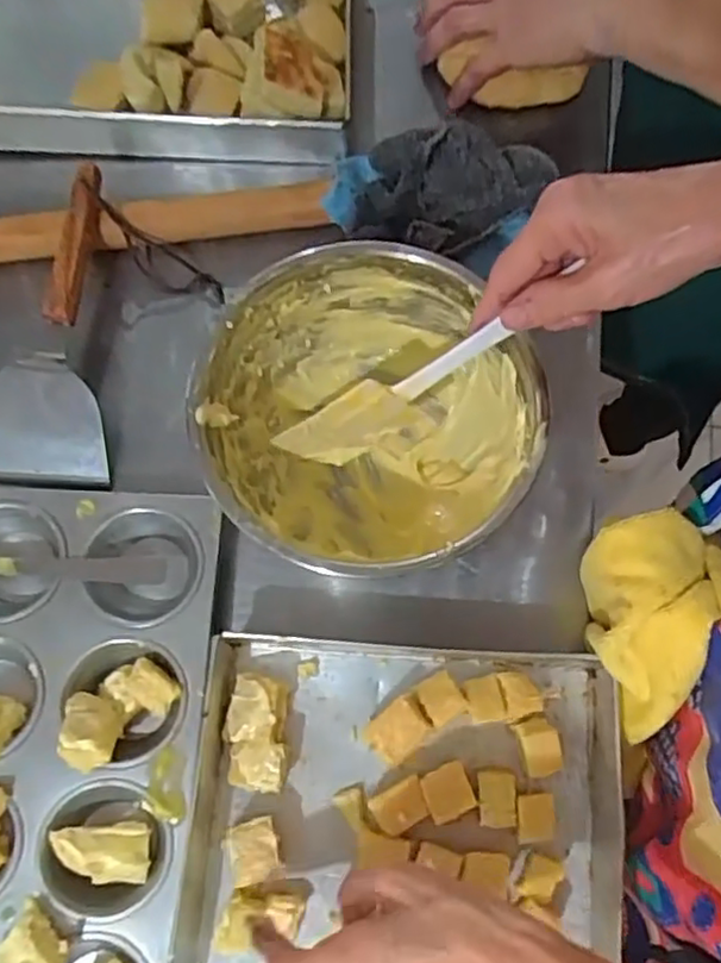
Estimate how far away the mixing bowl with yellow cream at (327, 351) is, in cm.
45.9
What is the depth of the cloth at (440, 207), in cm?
52.3
